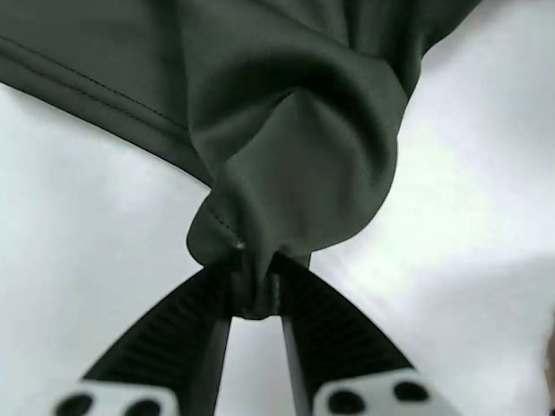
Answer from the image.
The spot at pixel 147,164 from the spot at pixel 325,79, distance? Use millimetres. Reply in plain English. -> Between the spot at pixel 147,164 and the spot at pixel 325,79, the distance is 96mm.
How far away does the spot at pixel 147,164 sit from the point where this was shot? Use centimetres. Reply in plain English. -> Measured from the camera, the spot at pixel 147,164 is 19.1cm away.
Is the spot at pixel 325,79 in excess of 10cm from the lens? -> Yes
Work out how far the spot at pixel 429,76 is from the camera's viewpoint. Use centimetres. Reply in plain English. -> The camera sees the spot at pixel 429,76 at a depth of 15.4cm.
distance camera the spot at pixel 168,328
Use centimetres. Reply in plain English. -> Measured from the camera, the spot at pixel 168,328 is 9.6cm away.
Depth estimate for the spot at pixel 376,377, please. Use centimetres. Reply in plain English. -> The depth of the spot at pixel 376,377 is 8.0cm.
